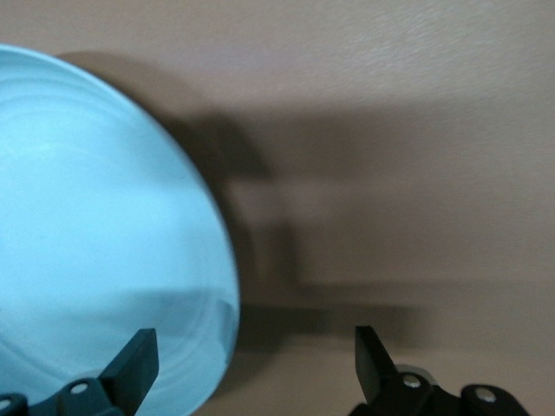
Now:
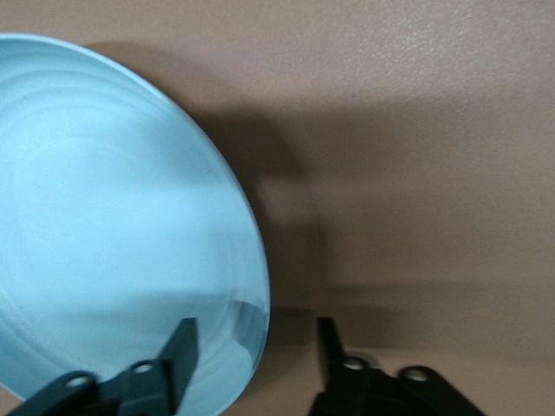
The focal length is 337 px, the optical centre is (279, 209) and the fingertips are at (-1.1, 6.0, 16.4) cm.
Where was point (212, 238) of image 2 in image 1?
[185, 241]
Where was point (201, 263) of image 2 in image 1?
[176, 265]
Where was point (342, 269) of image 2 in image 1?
[315, 268]
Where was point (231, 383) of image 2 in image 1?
[207, 381]
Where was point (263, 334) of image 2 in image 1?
[234, 333]
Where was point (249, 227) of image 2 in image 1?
[219, 231]
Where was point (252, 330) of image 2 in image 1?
[225, 328]
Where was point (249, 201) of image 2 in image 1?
[219, 206]
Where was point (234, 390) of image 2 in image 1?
[208, 389]
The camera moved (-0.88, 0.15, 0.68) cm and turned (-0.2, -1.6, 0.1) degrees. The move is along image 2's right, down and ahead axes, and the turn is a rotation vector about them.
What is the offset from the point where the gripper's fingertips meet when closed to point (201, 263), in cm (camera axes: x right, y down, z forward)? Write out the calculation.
Same point in image 1: (176, 265)
Lens distortion: small
Without the rotation = (176, 265) rotated by (0.2, 1.6, -0.1) degrees = (186, 264)
Shift in x = 186 - 201 = -15 px
Pixels from centre = 186 - 279 = -93 px
Depth = (focal length × move right - pixels from centre × move ahead) / shift = (337 × (-0.88) - (-93) × 0.68) / (-15) = (-296.56 - (-63.24)) / (-15) = -233.32 / (-15) = 15.6 cm
Right of the camera = (x - centre x) × depth / focal length = (201 - 279) × 15.6 / 337 = -3.6 cm
Down from the camera = (y - centre y) × depth / focal length = (263 - 209) × 15.6 / 337 = 2.5 cm
From the fingertips = (right, down, depth) - fingertips = (-3.6, 2.5, 15.6) - (-1.1, 6.0, 16.4) = (-2.5, -3.5, -0.8) cm
Between the fingers? no
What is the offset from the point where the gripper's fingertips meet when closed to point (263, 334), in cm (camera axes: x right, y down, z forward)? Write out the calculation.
Same point in image 1: (234, 333)
Lens distortion: small
Without the rotation = (234, 333) rotated by (0.2, 1.6, -0.1) degrees = (244, 331)
Shift in x = 244 - 263 = -19 px
Pixels from centre = 244 - 279 = -35 px
Depth = (focal length × move right - pixels from centre × move ahead) / shift = (337 × (-0.88) - (-35) × 0.68) / (-19) = (-296.56 - (-23.8)) / (-19) = -272.76 / (-19) = 14.4 cm
Right of the camera = (x - centre x) × depth / focal length = (263 - 279) × 14.4 / 337 = -0.7 cm
Down from the camera = (y - centre y) × depth / focal length = (334 - 209) × 14.4 / 337 = 5.3 cm
From the fingertips = (right, down, depth) - fingertips = (-0.7, 5.3, 14.4) - (-1.1, 6.0, 16.4) = (0.4, -0.7, -2.0) cm
Between the fingers? yes
